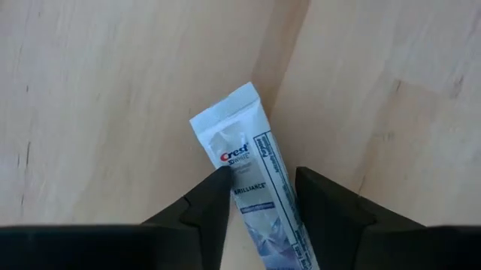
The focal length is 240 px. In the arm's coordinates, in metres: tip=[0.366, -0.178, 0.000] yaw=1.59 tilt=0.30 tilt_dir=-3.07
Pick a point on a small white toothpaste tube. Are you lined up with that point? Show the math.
Small white toothpaste tube: pixel (231, 127)
Going straight down, the gripper lands at: (264, 179)
Gap right in the picture ~ -0.014 m
Gap up in the picture ~ 0.024 m
Picture right, in the arm's axes = (cos(yaw), sin(yaw)) = (cos(1.59), sin(1.59)) = (-0.019, 1.000)
Picture up, in the arm's axes = (-sin(yaw), cos(yaw)) = (-1.000, -0.019)
Move = gap right * picture right + gap up * picture up = -0.014 * (-0.019, 1.000) + 0.024 * (-1.000, -0.019) = (-0.024, -0.014) m
Goal = tip + move = (0.366, -0.178) + (-0.024, -0.014) = (0.342, -0.192) m
Length of the move = sqrt((-0.024)**2 + (-0.014)**2) = 0.028 m
Lined up (within 0.02 m)? 0.028 >= 0.02, so no
